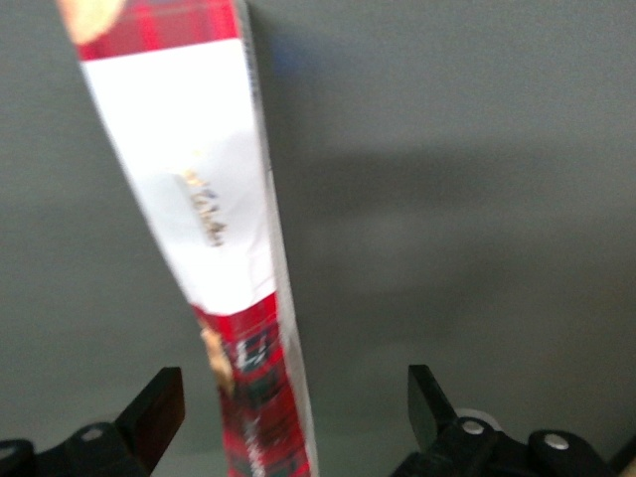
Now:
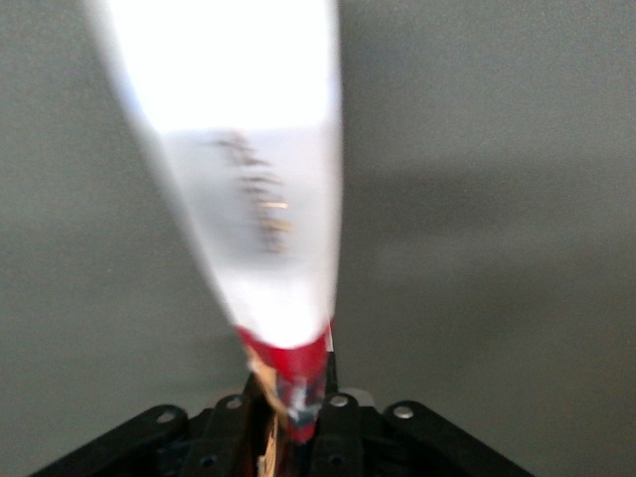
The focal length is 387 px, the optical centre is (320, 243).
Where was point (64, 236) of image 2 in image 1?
[102, 226]
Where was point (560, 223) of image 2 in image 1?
[522, 222]
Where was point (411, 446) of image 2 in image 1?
on the gripper
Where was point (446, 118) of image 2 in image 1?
[427, 134]
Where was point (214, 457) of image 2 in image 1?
on the gripper
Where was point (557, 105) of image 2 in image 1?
[520, 125]
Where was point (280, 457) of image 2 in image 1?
moved
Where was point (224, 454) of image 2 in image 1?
on the gripper
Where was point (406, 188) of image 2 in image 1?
[392, 191]
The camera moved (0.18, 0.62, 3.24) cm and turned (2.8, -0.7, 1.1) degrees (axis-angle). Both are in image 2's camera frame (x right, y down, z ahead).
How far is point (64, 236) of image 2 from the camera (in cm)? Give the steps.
Match in image 1: (102, 226)
Lens distortion: small
Corrected for the turn = (102, 226) rotated by (-2.8, 0.7, -1.1) degrees = (108, 249)
Disparity in x = 108 - 64 = 44 px
Pixels from centre = 108 - 320 = -212 px
Depth = (focal length * move right - pixels from centre * move ahead) / disparity = (387 * 0.18 - (-212) * 3.24) / 44 = (69.66 - (-686.88)) / 44 = 756.54 / 44 = 17.2 cm
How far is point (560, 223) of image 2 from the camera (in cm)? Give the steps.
Match in image 1: (522, 222)
Lens distortion: small
Corrected for the turn = (522, 222) rotated by (-2.8, 0.7, -1.1) degrees = (527, 237)
Disparity in x = 527 - 560 = -33 px
Pixels from centre = 527 - 320 = 207 px
Depth = (focal length * move right - pixels from centre * move ahead) / disparity = (387 * 0.18 - 207 * 3.24) / (-33) = (69.66 - 670.68) / (-33) = -601.02 / (-33) = 18.2 cm
